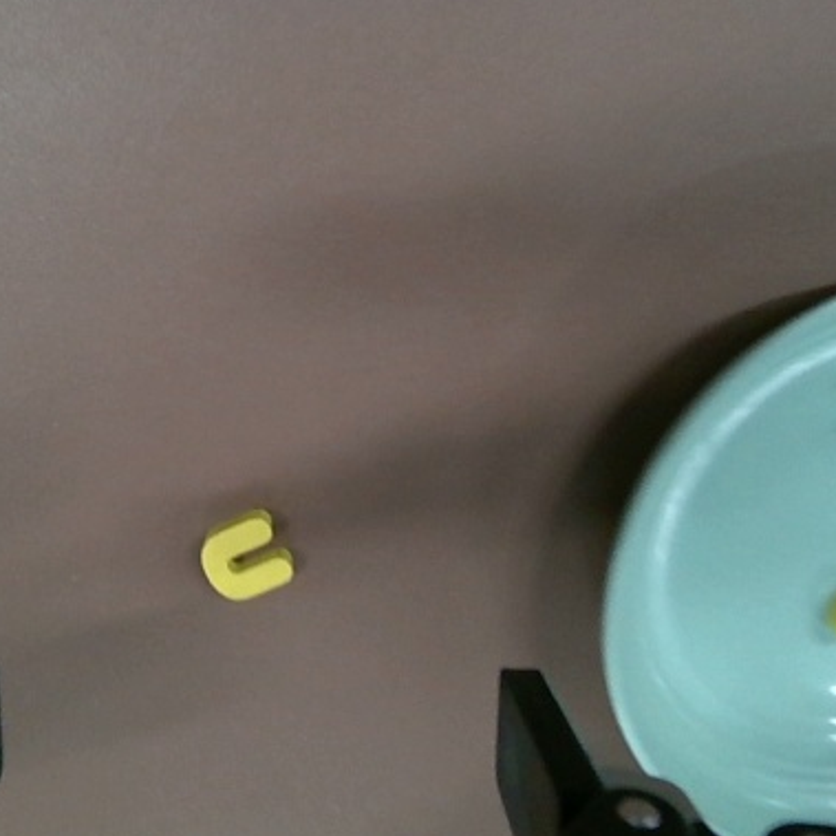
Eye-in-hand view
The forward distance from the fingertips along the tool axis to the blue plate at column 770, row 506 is 94 millimetres.
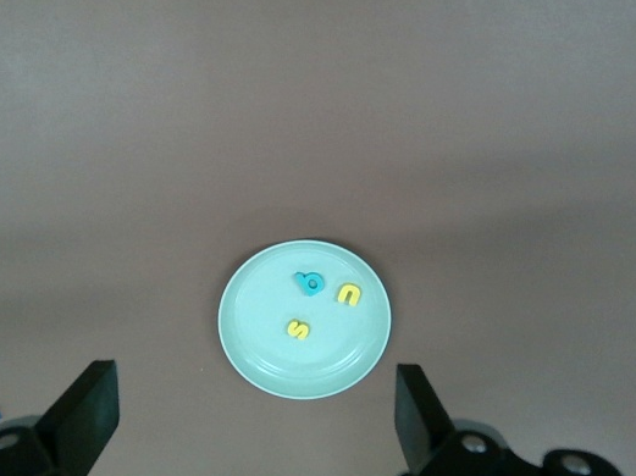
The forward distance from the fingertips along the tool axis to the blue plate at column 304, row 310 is 386 millimetres.
